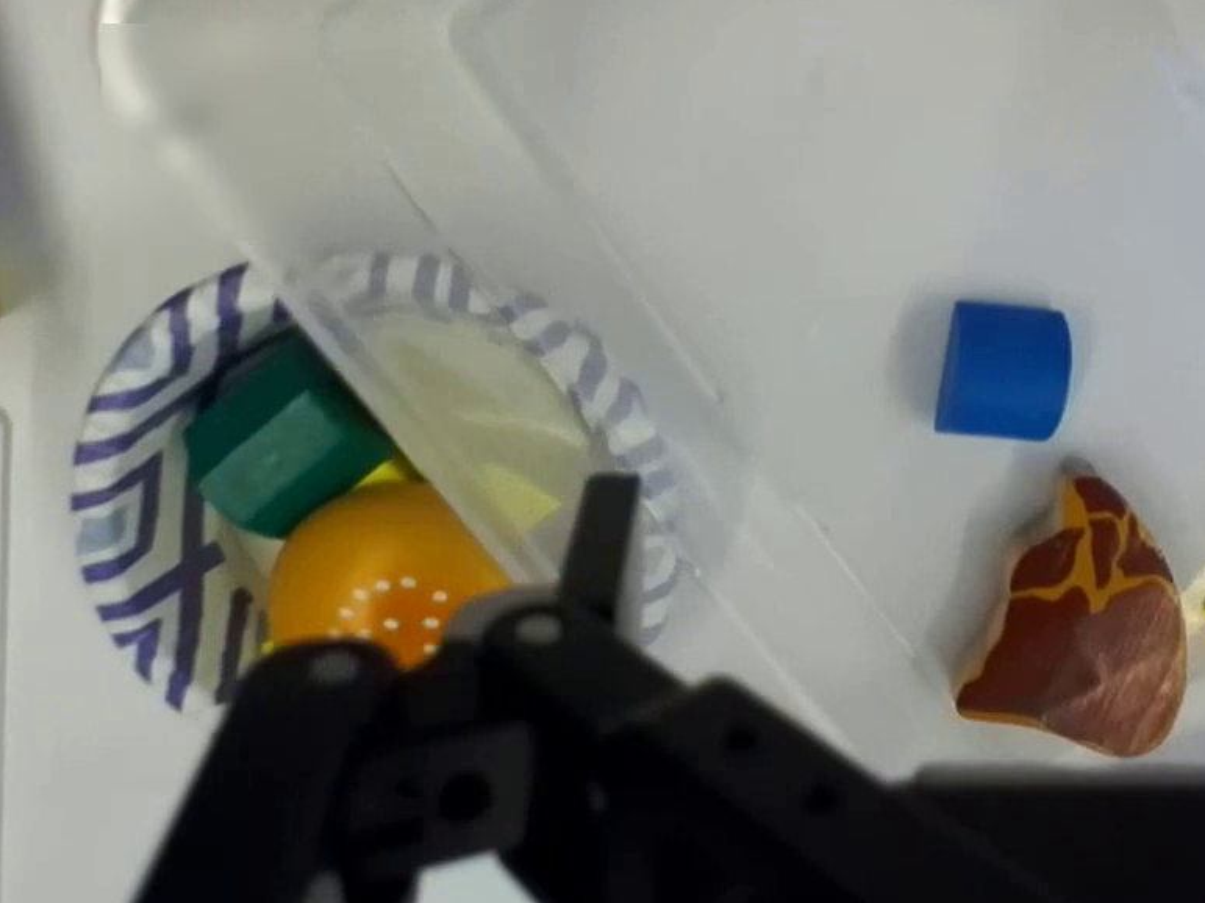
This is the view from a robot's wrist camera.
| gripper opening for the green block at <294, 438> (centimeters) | 4 |
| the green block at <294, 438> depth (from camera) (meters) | 0.28 |
